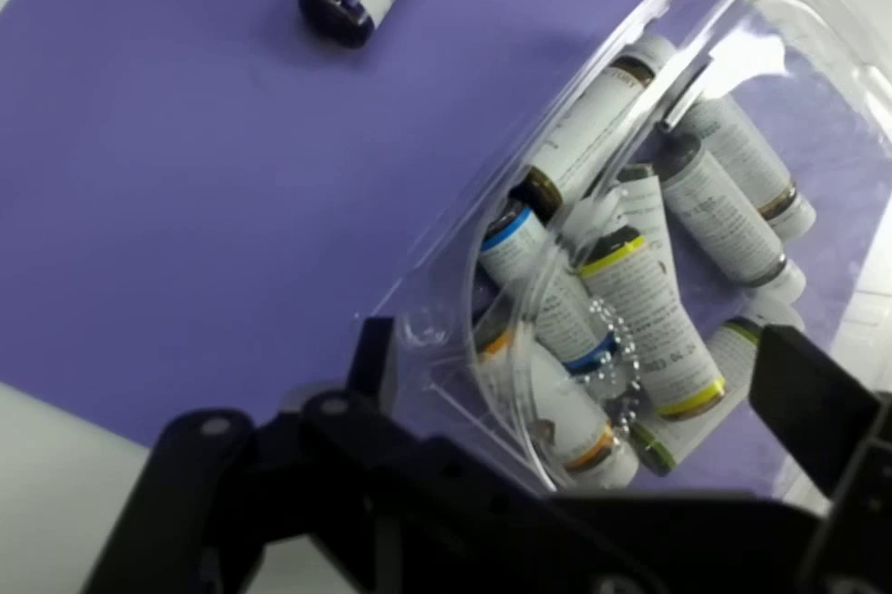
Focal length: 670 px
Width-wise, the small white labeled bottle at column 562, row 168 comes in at 0.020 meters.
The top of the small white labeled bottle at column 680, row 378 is 0.050 meters above the table.
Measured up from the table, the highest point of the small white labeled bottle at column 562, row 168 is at 0.027 meters.
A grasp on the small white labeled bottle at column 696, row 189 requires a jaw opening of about 0.023 meters.
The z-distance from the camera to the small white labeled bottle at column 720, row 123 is 0.247 meters.
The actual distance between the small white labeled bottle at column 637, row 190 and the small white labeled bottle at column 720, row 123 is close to 0.046 meters.
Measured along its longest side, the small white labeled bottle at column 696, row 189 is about 0.077 meters.
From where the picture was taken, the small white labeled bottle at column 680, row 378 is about 0.214 meters away.
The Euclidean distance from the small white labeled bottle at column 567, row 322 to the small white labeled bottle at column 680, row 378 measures 0.040 meters.
